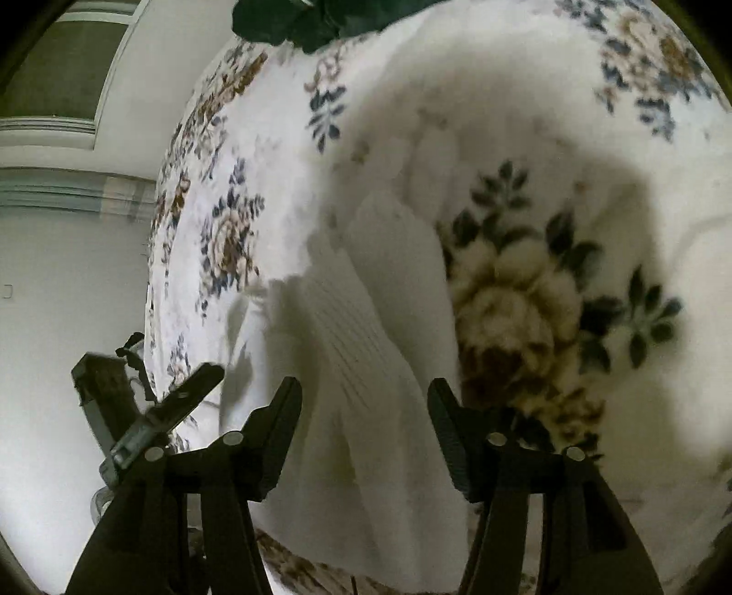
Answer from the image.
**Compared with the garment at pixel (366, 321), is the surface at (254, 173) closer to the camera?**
no

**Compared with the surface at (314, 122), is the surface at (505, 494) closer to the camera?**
yes

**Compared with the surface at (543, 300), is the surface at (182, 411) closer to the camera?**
no

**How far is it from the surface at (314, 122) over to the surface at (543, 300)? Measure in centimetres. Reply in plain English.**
approx 26.9 cm

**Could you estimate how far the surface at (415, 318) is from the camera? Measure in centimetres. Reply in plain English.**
It's roughly 15.9 cm from the lens.

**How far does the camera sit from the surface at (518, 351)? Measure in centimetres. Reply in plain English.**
I'd say 14.1 cm.

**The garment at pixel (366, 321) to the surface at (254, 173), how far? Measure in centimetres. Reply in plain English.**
Roughly 28.9 cm.

